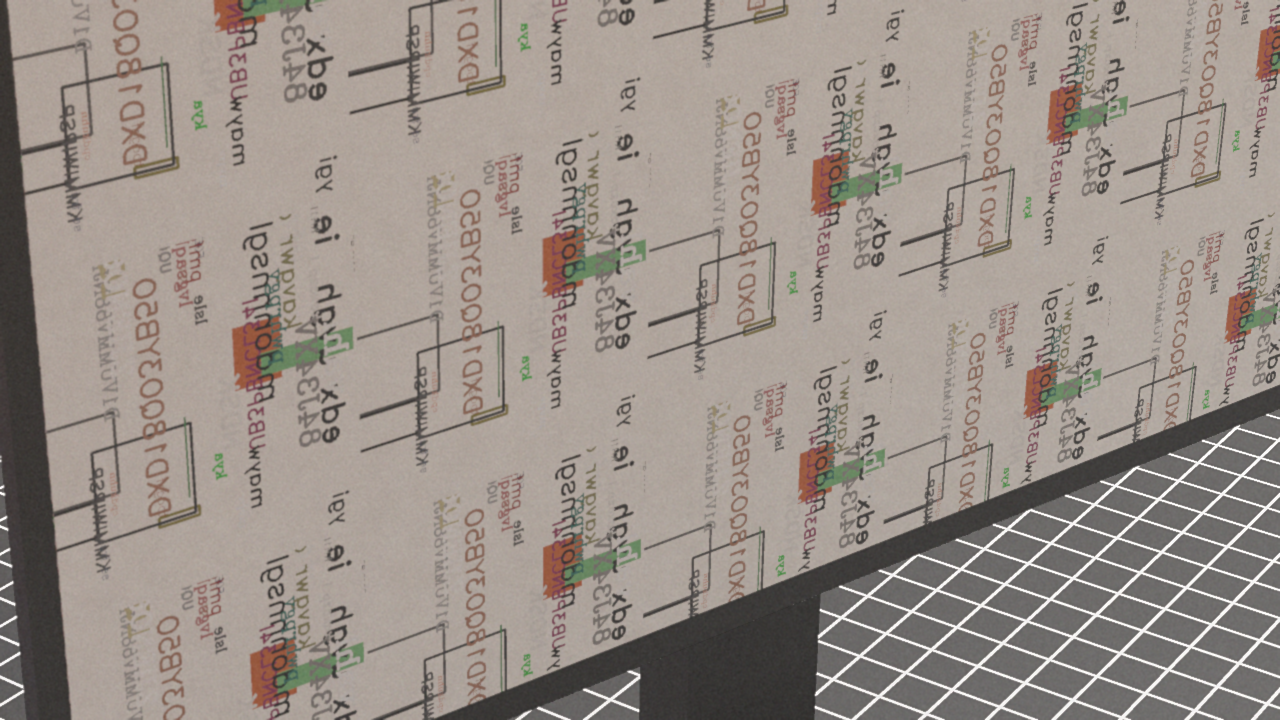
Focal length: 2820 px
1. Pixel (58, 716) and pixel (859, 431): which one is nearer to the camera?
Pixel (58, 716)
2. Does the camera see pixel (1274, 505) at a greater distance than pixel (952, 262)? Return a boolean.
True
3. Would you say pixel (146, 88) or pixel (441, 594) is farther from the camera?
Pixel (441, 594)
